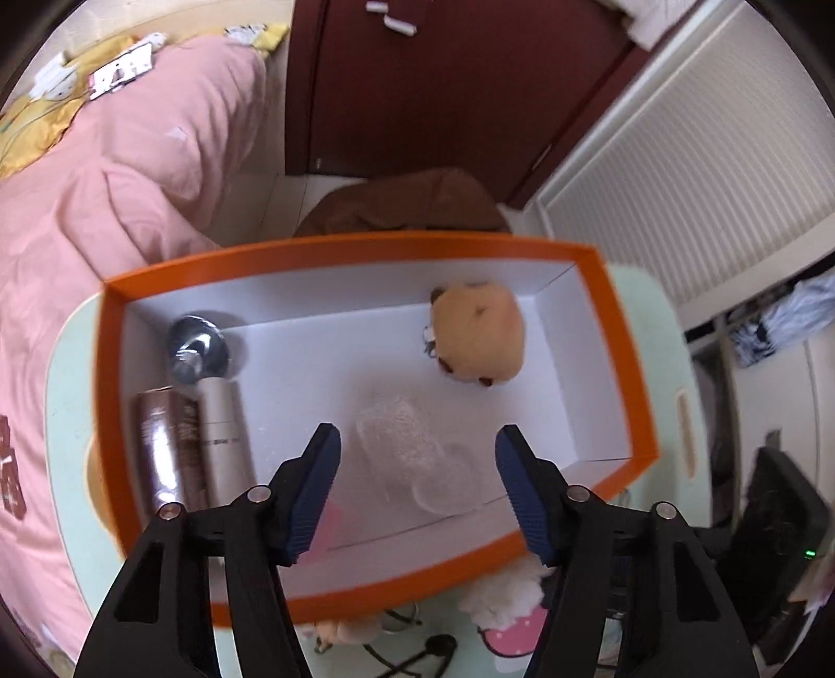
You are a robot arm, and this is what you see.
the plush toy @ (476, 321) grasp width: 5 cm.
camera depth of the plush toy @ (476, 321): 17 cm.
